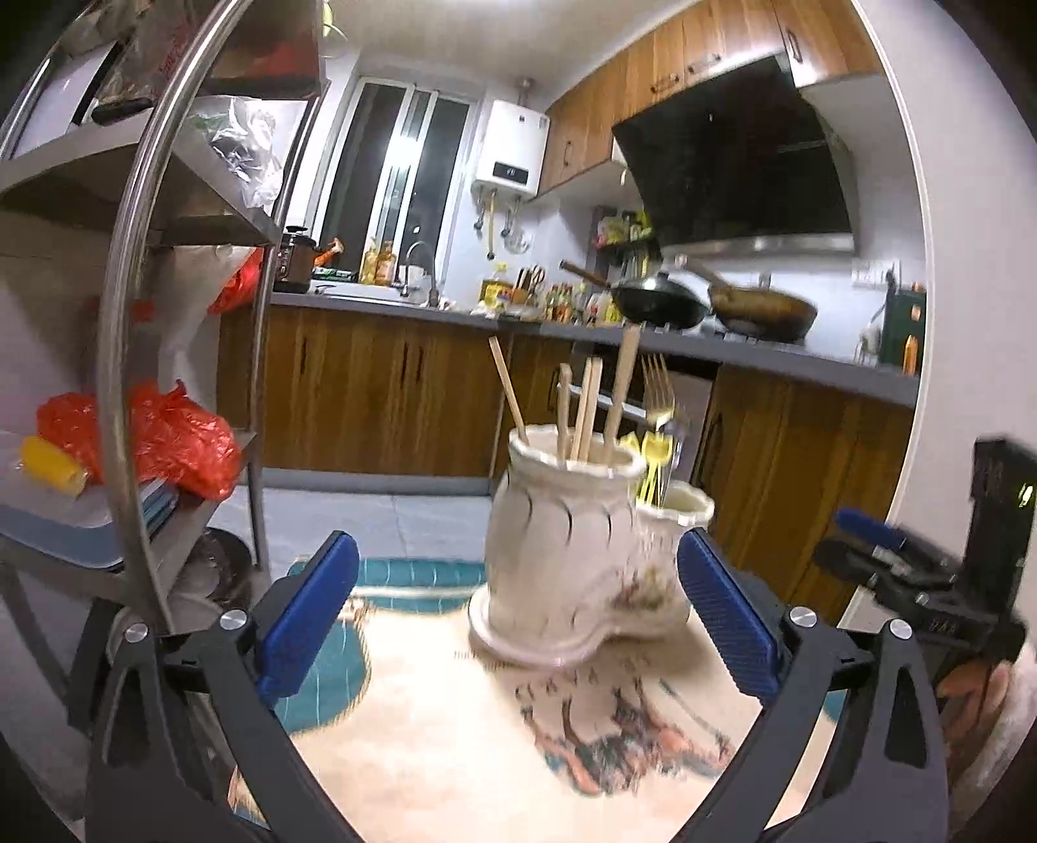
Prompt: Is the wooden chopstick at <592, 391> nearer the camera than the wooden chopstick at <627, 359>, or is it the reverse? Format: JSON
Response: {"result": "wooden chopstick at <627, 359>"}

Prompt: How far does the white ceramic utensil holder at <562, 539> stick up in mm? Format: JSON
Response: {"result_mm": 148}

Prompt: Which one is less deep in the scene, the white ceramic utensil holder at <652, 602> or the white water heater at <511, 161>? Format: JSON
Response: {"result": "white ceramic utensil holder"}

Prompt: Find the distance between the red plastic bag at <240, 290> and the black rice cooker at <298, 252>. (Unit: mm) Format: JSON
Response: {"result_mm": 442}

